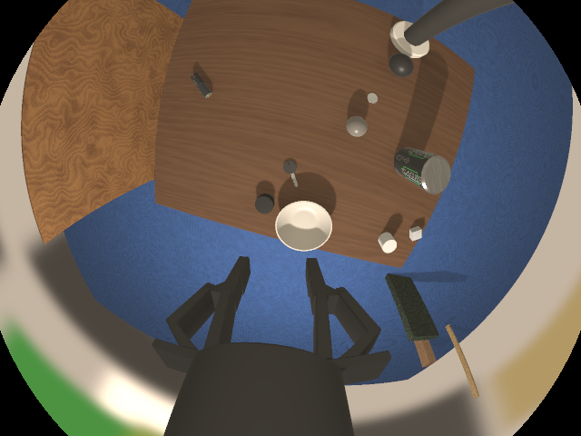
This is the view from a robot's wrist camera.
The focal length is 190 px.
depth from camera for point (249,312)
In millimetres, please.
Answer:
That's 2047 millimetres.
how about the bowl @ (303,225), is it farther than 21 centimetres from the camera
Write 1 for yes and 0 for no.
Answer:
1
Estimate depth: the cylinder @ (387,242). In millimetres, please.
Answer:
It's 404 millimetres away.
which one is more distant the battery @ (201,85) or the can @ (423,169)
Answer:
The battery lies farther out.
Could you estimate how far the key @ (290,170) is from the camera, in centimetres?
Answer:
Depth: 38.4 centimetres.
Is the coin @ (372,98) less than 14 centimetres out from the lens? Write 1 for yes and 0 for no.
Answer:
0
